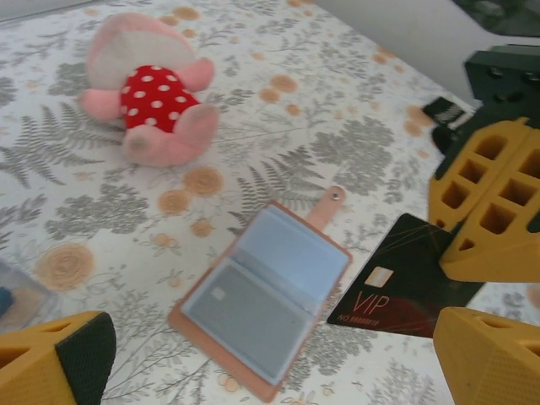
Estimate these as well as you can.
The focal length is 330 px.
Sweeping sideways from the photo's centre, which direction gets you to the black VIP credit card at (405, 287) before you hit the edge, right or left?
right

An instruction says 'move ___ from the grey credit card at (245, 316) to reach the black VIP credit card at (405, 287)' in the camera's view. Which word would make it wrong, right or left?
left

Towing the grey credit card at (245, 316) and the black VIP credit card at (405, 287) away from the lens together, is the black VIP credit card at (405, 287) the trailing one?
yes

